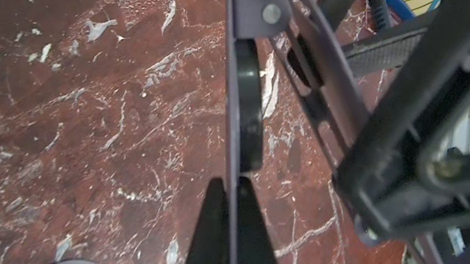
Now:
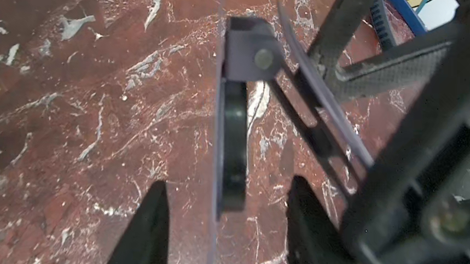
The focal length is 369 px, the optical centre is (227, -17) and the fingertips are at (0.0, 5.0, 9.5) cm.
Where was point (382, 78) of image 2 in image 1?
[372, 58]
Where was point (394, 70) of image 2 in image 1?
[383, 51]
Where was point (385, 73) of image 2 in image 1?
[375, 54]
